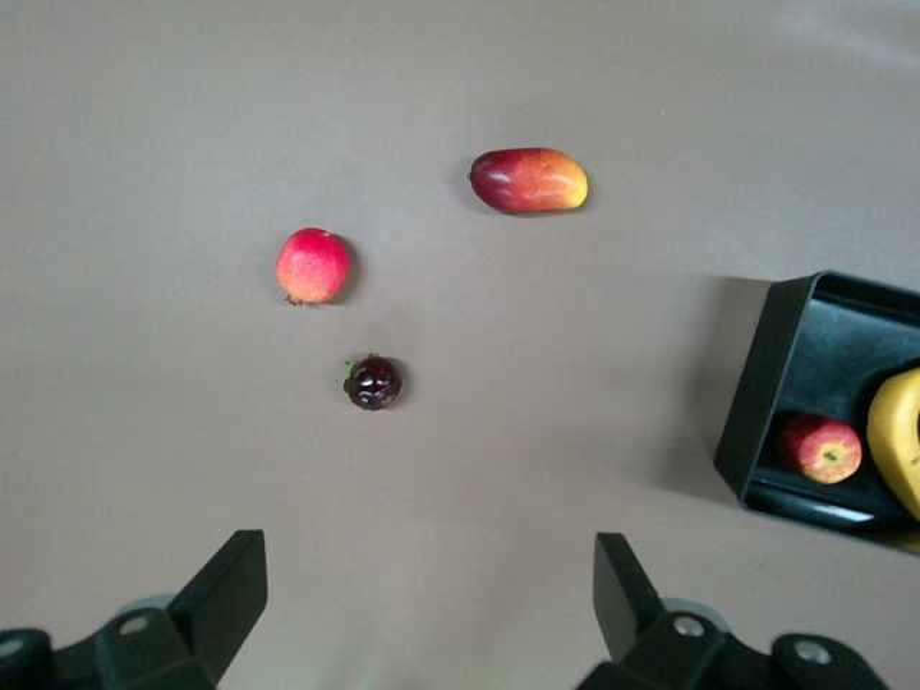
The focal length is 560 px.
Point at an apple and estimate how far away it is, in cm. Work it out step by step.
Pixel: (820, 446)
Opposite edges: (810, 477), (830, 417)
Size in pixels = √((830 - 810)² + (477 - 417)²) = 63 px
Physical size ≈ 6.5 cm
Distance = focal length · physical size / size in pixels = 560 · 6.5 / 63 = 57.8 cm
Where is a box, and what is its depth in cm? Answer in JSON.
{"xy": [835, 334], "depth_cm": 60.9}
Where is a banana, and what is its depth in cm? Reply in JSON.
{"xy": [893, 434], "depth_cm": 57.1}
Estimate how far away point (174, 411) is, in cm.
68.0
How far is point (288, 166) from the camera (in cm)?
62.9
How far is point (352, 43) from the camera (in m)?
0.607
